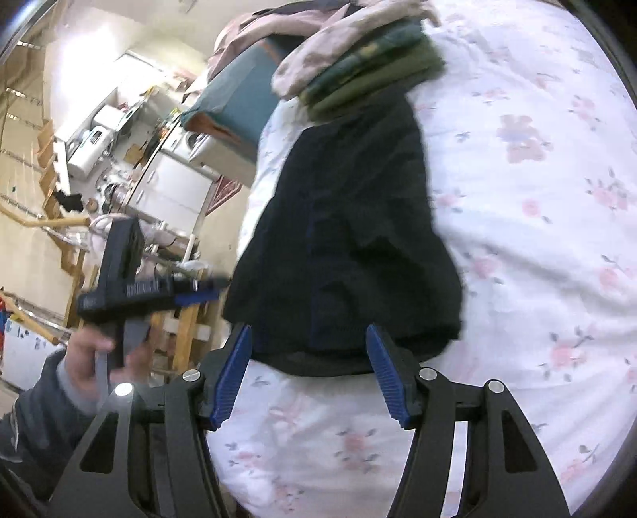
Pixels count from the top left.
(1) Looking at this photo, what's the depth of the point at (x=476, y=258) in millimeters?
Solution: 171 millimetres or so.
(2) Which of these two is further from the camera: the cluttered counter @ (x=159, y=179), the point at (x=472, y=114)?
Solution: The cluttered counter @ (x=159, y=179), it's more distant.
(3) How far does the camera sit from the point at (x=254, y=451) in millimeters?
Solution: The depth is 236 millimetres.
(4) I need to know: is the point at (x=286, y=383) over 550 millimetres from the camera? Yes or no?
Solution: no
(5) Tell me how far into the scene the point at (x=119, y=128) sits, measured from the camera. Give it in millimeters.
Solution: The point at (x=119, y=128) sits about 1748 millimetres away.
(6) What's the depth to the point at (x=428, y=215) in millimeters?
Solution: About 209 millimetres.
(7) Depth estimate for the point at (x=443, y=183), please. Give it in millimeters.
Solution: About 216 millimetres.
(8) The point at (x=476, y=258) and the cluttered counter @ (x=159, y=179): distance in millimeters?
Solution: I get 2614 millimetres.
